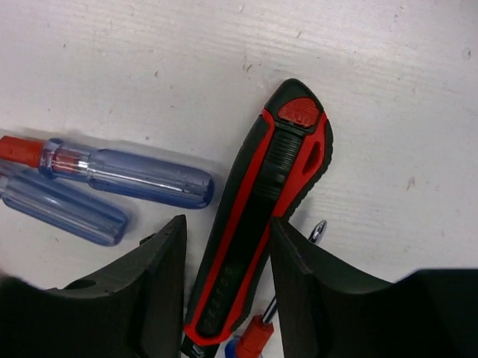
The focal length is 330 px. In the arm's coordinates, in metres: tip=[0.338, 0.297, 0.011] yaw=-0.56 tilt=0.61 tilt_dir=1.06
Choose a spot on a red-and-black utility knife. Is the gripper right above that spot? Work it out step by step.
Red-and-black utility knife: pixel (259, 207)
Spot straight below the gripper: (226, 223)
Gap right in the picture ≈ 0.014 m
Gap up in the picture ≈ 0.009 m
Picture right, in the arm's axes = (cos(yaw), sin(yaw)) = (cos(-0.56), sin(-0.56)) = (0.847, -0.531)
Picture up, in the arm's axes = (-sin(yaw), cos(yaw)) = (0.531, 0.847)
Move = gap right × picture right + gap up × picture up = 0.014 × (0.847, -0.531) + 0.009 × (0.531, 0.847) = (0.017, 0.000) m
New position = tip + move = (0.338, 0.297) + (0.017, 0.000) = (0.355, 0.297) m
Length of the move = √(0.017² + 0.000²) = 0.017 m
Lined up (within 0.02 m)? 0.017 < 0.02, so yes
